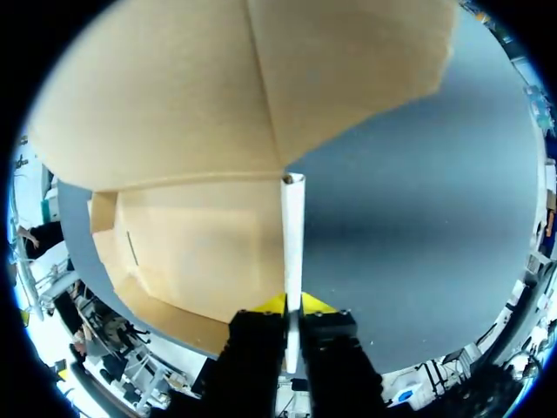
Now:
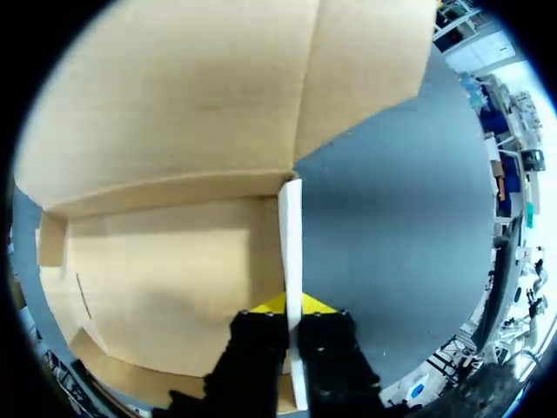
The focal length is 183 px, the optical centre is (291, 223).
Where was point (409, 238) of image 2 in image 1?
[424, 243]
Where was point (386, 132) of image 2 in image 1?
[425, 136]
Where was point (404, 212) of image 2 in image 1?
[424, 218]
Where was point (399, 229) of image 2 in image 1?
[415, 233]
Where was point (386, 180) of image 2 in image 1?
[413, 184]
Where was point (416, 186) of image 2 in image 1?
[445, 196]
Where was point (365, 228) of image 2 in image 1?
[381, 224]
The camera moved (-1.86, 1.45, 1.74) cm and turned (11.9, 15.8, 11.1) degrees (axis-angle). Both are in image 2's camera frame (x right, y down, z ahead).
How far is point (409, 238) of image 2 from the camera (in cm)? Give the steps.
In image 1: (424, 243)
Lens distortion: too large to triangulate
Depth by eye ≈ 12.7 cm
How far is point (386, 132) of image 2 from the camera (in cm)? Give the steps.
In image 1: (425, 136)
Lens distortion: too large to triangulate
Depth by eye ≈ 11.9 cm
